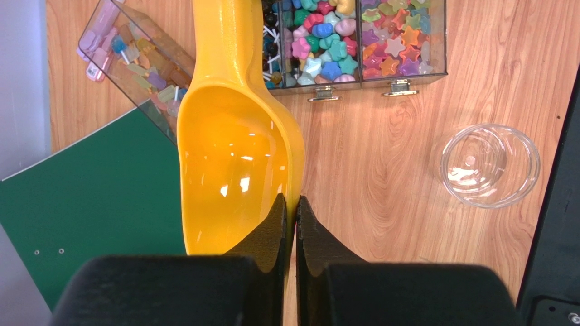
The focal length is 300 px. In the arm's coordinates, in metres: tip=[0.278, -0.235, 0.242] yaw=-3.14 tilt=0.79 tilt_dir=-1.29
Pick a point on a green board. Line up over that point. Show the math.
Green board: at (91, 204)
Where the gripper would land: (343, 160)
Gap right in the image: about -0.357 m
Gap up in the image: about -0.075 m
Image right, in the arm's axes = (cos(yaw), sin(yaw)) = (cos(-3.14), sin(-3.14)) = (-1.000, -0.002)
Image up, in the arm's axes = (-sin(yaw), cos(yaw)) = (0.002, -1.000)
Move = gap right * image right + gap up * image up = -0.357 * (-1.000, -0.002) + (-0.075) * (0.002, -1.000) = (0.357, 0.076) m
Target = tip + move = (0.278, -0.235) + (0.357, 0.076) = (0.635, -0.159) m
Length of the move = sqrt(0.357^2 + 0.076^2) = 0.365 m
Lined up before moving (within 0.02 m)? 0.365 >= 0.02, so no
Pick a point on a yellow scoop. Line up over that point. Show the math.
Yellow scoop: at (240, 141)
Where the gripper would land: (343, 160)
Gap right in the image: about -0.027 m
Gap up in the image: about 0.030 m
Image right, in the arm's axes = (cos(yaw), sin(yaw)) = (cos(-3.14), sin(-3.14)) = (-1.000, -0.002)
Image up, in the arm's axes = (-sin(yaw), cos(yaw)) = (0.002, -1.000)
Move = gap right * image right + gap up * image up = -0.027 * (-1.000, -0.002) + 0.030 * (0.002, -1.000) = (0.027, -0.030) m
Target = tip + move = (0.278, -0.235) + (0.027, -0.030) = (0.305, -0.265) m
Length of the move = sqrt(0.027^2 + (-0.030)^2) = 0.040 m
Lined up before moving (within 0.02 m)? 0.040 >= 0.02, so no
